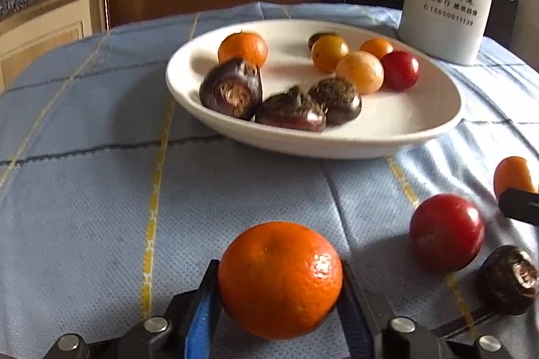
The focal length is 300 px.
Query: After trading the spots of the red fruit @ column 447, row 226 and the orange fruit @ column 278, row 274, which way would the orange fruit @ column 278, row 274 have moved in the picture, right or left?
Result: right
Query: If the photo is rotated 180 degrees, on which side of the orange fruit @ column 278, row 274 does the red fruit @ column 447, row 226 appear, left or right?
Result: left
